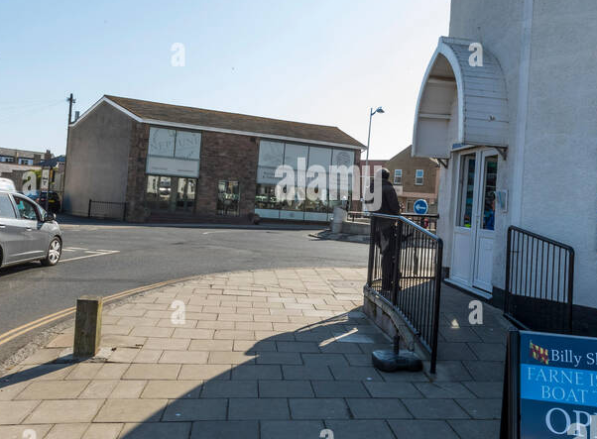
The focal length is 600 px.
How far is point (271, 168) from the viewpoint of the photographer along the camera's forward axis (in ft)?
132

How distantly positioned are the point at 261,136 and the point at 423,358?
3422cm

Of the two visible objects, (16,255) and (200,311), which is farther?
(16,255)

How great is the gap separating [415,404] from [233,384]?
1617mm

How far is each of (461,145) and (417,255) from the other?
109 inches

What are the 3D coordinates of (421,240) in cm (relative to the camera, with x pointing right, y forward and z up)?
(139, 657, -24)

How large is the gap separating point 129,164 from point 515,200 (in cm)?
3009

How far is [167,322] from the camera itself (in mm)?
7610

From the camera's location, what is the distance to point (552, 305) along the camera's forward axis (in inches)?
285

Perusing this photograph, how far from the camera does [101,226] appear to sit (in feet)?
88.9

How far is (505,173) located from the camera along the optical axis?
8.42m

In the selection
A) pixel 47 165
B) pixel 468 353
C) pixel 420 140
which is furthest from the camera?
pixel 47 165

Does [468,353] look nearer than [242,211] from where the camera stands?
Yes

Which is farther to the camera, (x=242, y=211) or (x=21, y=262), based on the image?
(x=242, y=211)

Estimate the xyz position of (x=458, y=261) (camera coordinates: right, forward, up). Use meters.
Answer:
(2.73, 9.97, -0.71)

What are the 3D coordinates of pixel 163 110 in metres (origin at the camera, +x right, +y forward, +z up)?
(-8.51, 38.67, 6.91)

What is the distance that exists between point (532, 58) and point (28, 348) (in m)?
7.10

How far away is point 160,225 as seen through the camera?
103ft

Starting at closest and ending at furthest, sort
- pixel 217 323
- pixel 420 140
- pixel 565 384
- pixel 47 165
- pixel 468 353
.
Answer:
pixel 565 384, pixel 468 353, pixel 217 323, pixel 420 140, pixel 47 165

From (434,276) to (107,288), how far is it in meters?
6.28

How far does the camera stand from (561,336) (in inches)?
117

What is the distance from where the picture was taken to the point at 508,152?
8.35 m

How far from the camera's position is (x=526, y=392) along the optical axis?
2.93 meters
